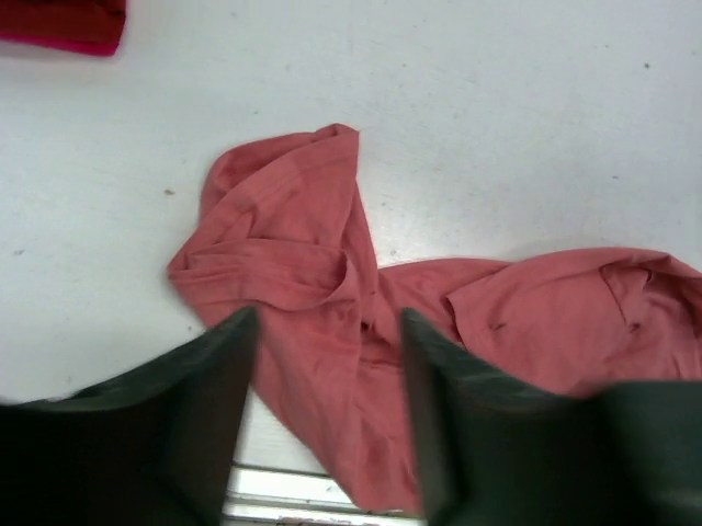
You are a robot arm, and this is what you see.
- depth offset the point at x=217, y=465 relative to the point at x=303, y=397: -24 cm
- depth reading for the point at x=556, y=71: 45 cm
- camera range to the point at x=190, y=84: 36 cm
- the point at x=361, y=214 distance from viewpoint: 37 cm
